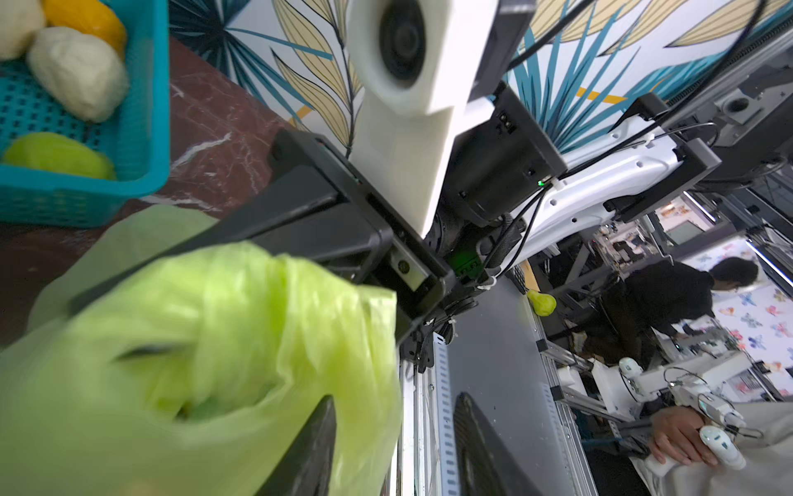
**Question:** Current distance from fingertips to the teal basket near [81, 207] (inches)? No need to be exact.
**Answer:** About 12 inches.

